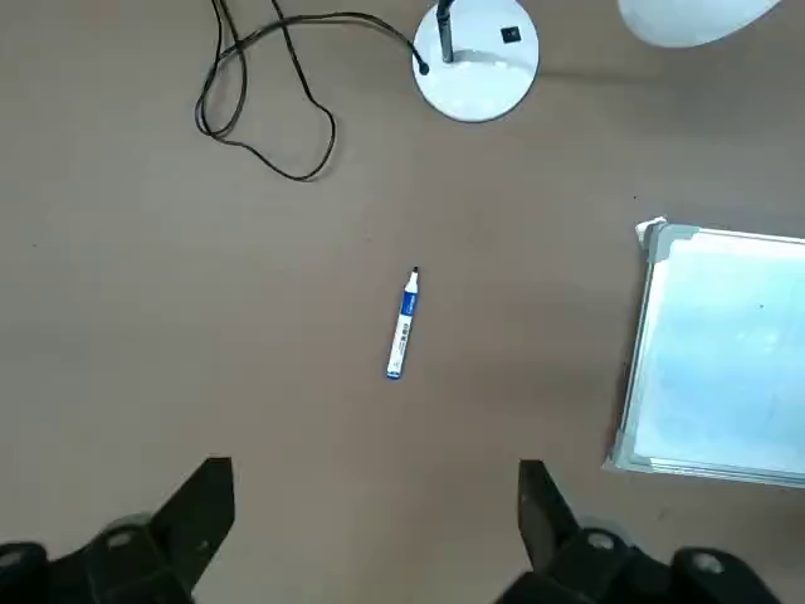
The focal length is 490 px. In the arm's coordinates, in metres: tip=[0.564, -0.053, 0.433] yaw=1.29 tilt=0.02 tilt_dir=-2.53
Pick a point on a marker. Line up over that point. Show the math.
Marker: pixel (409, 295)
Where the gripper would land: (409, 311)
Gap right in the picture ≈ 0.000 m
Gap up in the picture ≈ 0.020 m
Picture right, in the arm's axes = (cos(yaw), sin(yaw)) = (cos(1.29), sin(1.29)) = (0.277, 0.961)
Picture up, in the arm's axes = (-sin(yaw), cos(yaw)) = (-0.961, 0.277)
Move = gap right * picture right + gap up * picture up = 0.000 * (0.277, 0.961) + 0.020 * (-0.961, 0.277) = (-0.019, 0.006) m
Goal = tip + move = (0.564, -0.053) + (-0.019, 0.006) = (0.545, -0.047) m
Length of the move = sqrt((-0.019)^2 + 0.006^2) = 0.01992 m
Lined up before moving (within 0.02 m)? 0.01992 < 0.02, so yes
